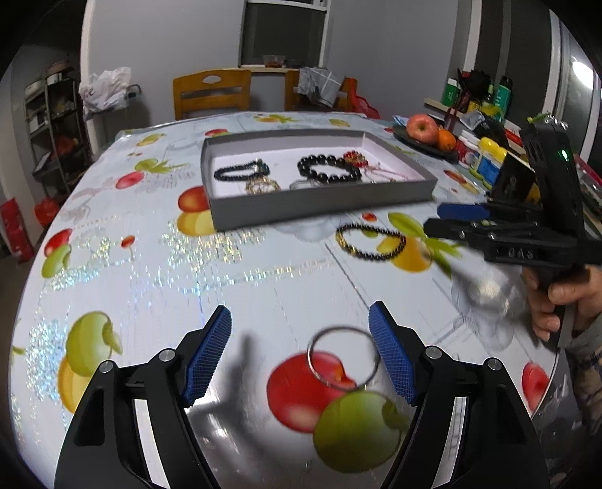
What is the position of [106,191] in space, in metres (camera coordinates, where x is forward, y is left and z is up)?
(0.249, 0.294, 0.086)

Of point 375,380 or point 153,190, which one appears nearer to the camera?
point 375,380

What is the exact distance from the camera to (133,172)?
0.293 meters

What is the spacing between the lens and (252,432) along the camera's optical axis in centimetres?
9.5

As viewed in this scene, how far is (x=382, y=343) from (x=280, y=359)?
0.065m

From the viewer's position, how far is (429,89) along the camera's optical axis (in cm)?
86.4

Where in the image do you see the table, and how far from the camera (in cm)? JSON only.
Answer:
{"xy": [263, 271], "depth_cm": 18.0}

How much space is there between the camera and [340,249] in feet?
0.676

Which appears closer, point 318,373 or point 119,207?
point 318,373

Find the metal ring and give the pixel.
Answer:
(343,356)

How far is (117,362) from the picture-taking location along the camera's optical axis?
0.345ft

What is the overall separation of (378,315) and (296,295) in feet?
0.244

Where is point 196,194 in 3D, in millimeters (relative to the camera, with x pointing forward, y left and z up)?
(251, 126, 64)

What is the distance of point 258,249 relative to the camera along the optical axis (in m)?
0.196

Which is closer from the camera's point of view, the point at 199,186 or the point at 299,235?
the point at 299,235

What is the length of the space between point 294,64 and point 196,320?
1.451 meters

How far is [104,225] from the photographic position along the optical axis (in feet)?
0.649

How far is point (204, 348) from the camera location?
7.8cm

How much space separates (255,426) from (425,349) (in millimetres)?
97
